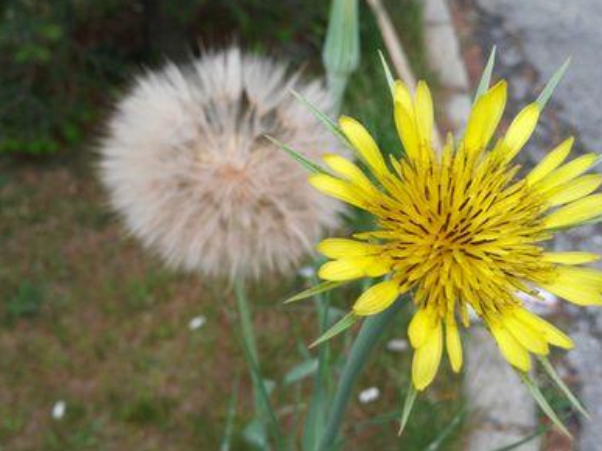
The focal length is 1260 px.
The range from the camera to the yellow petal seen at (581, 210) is 22.5 cm.
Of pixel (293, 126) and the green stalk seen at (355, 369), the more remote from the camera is pixel (293, 126).
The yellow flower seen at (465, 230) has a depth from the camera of 22.8 cm.
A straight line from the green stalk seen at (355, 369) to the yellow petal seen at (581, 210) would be 5.7 cm long.
